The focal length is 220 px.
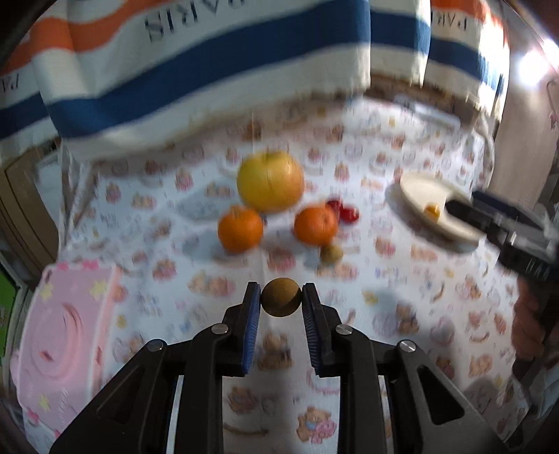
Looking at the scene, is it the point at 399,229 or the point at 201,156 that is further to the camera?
the point at 201,156

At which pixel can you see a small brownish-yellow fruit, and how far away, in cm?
(282, 296), 11.3 cm

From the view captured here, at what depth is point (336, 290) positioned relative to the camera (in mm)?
203

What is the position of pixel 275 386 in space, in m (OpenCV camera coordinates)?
(-0.002, 0.120, 0.137)

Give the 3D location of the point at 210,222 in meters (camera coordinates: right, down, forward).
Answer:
(-0.090, -0.013, 0.275)

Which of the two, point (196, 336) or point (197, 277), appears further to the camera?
point (197, 277)

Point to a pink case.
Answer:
[63, 325]

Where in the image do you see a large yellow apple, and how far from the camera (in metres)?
[270, 182], 0.244 metres

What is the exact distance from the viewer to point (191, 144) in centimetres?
28.3

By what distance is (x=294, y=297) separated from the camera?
0.114 meters

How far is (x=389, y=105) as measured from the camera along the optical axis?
287mm

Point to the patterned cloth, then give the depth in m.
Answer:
(401, 290), 0.200 m

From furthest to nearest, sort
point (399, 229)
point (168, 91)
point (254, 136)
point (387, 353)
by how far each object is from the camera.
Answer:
point (254, 136) → point (399, 229) → point (168, 91) → point (387, 353)

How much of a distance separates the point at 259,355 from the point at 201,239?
156 millimetres

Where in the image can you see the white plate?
[433,199]

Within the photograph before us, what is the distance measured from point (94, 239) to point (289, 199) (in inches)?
13.15

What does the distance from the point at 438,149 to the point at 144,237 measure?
22.65 inches

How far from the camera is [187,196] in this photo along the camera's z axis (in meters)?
0.314

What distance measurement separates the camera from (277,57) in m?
0.176

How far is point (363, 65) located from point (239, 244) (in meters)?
0.230

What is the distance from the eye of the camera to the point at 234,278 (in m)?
0.212

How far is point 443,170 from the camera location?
1.232 ft
